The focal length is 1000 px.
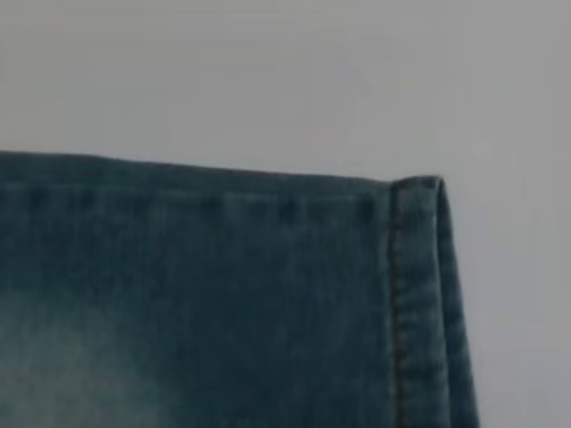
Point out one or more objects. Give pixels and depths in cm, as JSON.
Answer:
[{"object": "hem", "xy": [417, 363], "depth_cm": 31.4}]

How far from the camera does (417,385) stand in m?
0.309

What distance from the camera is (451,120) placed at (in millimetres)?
378

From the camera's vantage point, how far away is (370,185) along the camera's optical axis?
1.181 ft

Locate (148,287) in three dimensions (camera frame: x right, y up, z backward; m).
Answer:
(-0.045, -0.024, -0.342)

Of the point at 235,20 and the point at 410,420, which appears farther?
the point at 235,20

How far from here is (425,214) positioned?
348mm

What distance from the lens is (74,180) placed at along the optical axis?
37.3 cm

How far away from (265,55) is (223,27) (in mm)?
25

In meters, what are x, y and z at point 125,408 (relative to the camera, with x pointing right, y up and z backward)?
(-0.048, -0.059, -0.316)

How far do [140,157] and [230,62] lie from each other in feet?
0.189

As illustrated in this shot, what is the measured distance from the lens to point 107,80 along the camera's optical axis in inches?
15.97

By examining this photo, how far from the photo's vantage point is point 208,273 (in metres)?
0.343

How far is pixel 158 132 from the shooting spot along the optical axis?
0.387m

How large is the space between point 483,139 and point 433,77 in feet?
0.123

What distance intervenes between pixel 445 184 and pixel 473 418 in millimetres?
92
